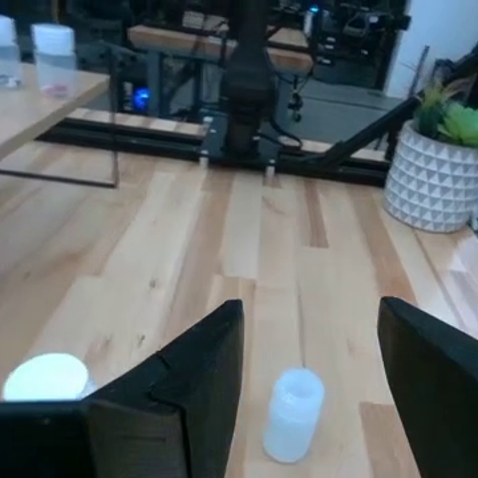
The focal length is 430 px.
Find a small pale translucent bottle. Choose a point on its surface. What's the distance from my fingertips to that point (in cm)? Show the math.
Where the fingertips would meet: at (311, 319), depth ≈ 11.0 cm
Small pale translucent bottle: at (52, 35), depth ≈ 38.6 cm
Forward = object depth - fingertip depth = 38.6 - 11.0 = 27.6 cm
Right of the fingertips ≈ -20.8 cm
Down from the fingertips ≈ -20.8 cm
Straight-line distance = sqrt(forward^2 + right^2 + down^2) = sqrt(27.6^2 + (-20.8)^2 + (-20.8)^2) = 40.3 cm
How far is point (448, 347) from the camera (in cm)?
7.6
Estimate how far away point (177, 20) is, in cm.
199.3
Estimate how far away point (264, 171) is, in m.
0.706
